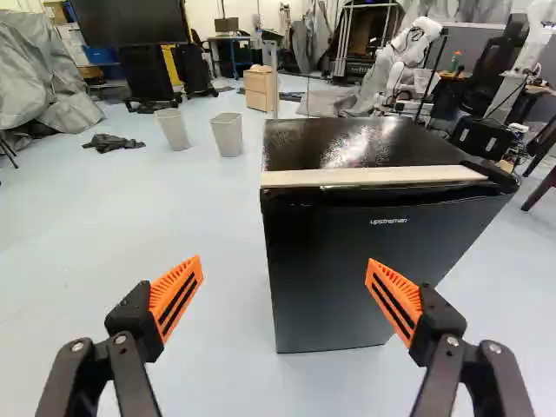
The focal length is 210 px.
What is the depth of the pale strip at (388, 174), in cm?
41.4
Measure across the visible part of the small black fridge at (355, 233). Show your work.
Actual span ≈ 45.7 cm
Edges: (265, 236), (482, 230)
Span in pixels = √((482 - 265)² + (236 - 230)²) = 217 px
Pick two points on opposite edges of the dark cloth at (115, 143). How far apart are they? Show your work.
Actual span ≈ 74.2 cm
Edges: (85, 143), (144, 143)
Span in pixels = 144 - 85 = 59 px
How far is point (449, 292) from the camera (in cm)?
107.4
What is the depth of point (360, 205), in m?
0.366
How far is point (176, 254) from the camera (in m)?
1.268
